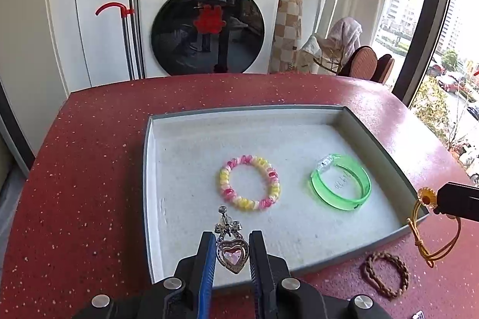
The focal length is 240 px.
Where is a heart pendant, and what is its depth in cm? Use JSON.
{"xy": [233, 253], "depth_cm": 12.5}
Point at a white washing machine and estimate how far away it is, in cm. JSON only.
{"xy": [207, 2], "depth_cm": 75.8}
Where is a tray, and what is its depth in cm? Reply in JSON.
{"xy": [188, 146], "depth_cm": 28.6}
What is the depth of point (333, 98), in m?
0.418
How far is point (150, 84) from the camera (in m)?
0.398
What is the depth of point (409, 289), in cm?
17.6
